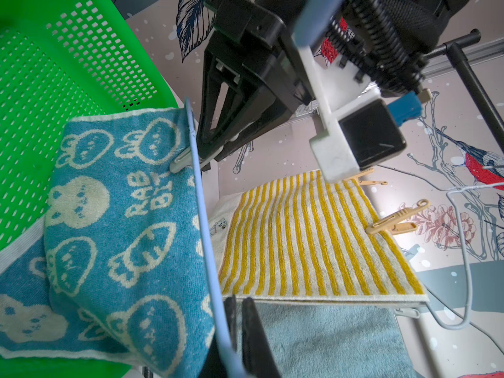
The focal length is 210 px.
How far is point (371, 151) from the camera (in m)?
0.118
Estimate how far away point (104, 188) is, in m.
0.210
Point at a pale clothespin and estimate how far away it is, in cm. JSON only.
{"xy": [390, 223], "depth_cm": 27.9}
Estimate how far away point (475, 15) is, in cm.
57.1
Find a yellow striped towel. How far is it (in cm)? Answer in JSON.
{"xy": [296, 249], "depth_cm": 31.5}
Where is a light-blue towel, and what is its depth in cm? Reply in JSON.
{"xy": [124, 272], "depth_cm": 17.1}
